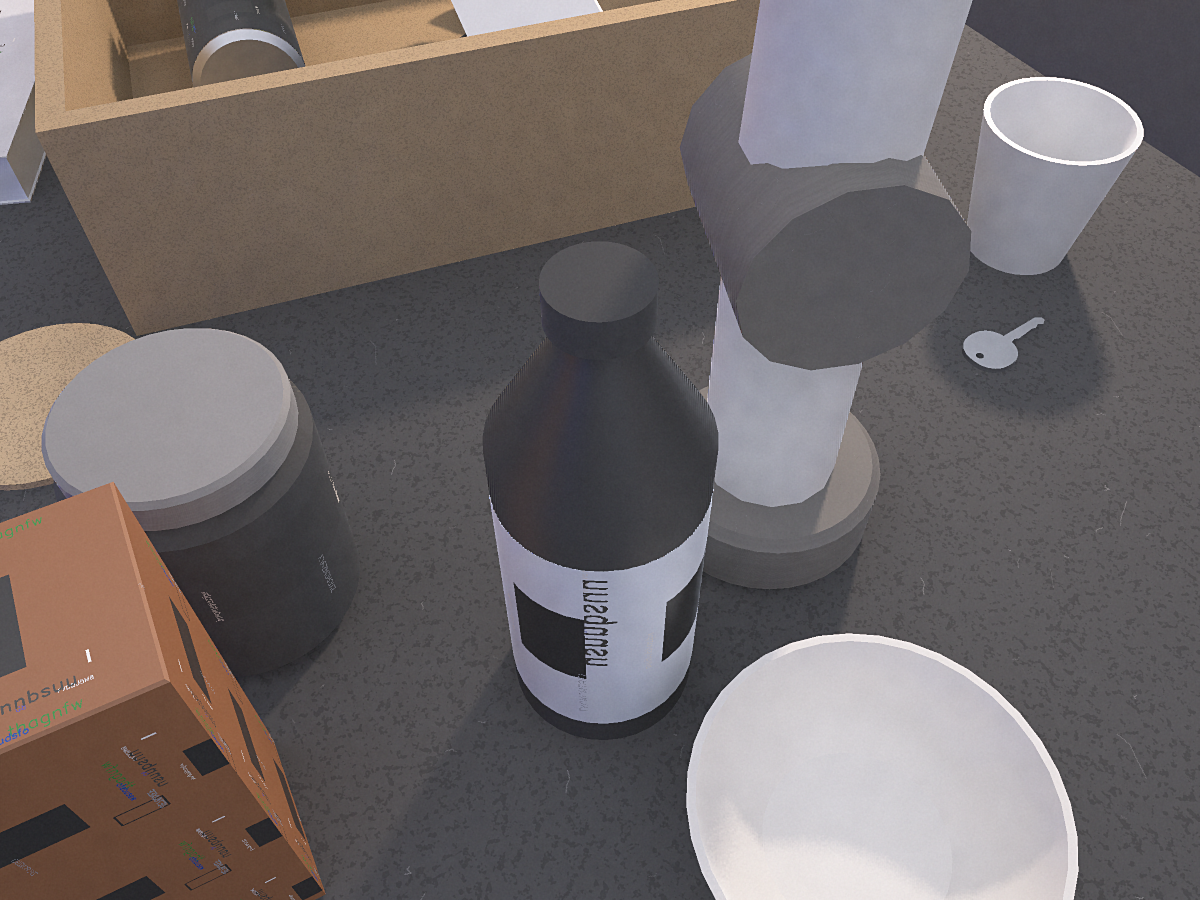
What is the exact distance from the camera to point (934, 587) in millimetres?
430

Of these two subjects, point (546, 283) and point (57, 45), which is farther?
point (57, 45)

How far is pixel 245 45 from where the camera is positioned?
58.8 centimetres

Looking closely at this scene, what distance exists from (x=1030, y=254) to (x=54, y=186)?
1.817 feet

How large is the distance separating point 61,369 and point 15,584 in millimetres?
301

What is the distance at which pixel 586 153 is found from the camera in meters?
0.537

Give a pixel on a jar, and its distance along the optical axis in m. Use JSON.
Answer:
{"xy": [216, 485], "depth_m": 0.325}

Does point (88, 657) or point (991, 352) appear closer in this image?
point (88, 657)

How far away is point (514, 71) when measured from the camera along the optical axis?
0.488 meters

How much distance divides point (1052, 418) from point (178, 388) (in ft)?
1.260

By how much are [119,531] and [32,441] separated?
26.9 centimetres

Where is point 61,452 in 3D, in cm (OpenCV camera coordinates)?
(-17.4, 0.1, 33.2)

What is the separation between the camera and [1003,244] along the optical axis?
53.9cm

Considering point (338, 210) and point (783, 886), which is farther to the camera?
point (338, 210)

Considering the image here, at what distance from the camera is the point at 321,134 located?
0.479m

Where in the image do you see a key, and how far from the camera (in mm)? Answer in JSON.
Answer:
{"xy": [996, 347], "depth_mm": 514}

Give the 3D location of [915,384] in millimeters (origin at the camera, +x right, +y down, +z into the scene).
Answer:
(154, -32, 502)

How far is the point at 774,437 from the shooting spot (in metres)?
0.381

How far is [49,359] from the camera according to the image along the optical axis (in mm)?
512
